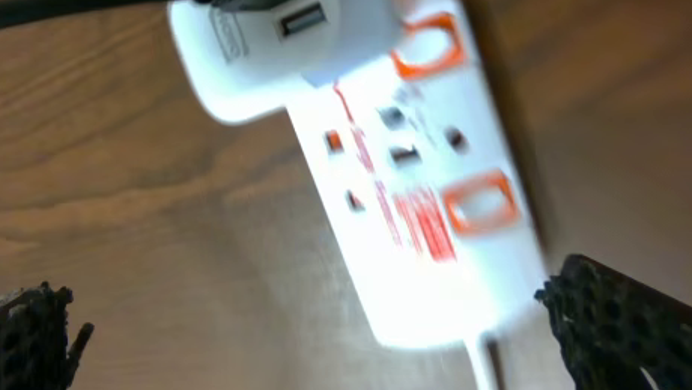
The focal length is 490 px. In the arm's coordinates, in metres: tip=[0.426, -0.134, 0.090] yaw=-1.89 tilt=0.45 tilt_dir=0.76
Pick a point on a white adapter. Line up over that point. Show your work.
White adapter: pixel (262, 54)
Going straight down, the gripper lands at: (384, 188)
Gap right in the picture ≈ -0.029 m
Gap up in the picture ≈ 0.046 m
Picture right, in the arm's axes = (cos(yaw), sin(yaw)) = (cos(-1.89), sin(-1.89)) = (-0.314, -0.949)
Picture up, in the arm's axes = (-sin(yaw), cos(yaw)) = (0.949, -0.314)
Move = gap right × picture right + gap up × picture up = -0.029 × (-0.314, -0.949) + 0.046 × (0.949, -0.314) = (0.053, 0.013) m
Goal = tip + move = (0.426, -0.134) + (0.053, 0.013) = (0.479, -0.121) m
Length of the move = √(0.053² + 0.013²) = 0.055 m
Lined up already (within 0.02 m)? 0.055 ≥ 0.02, so no
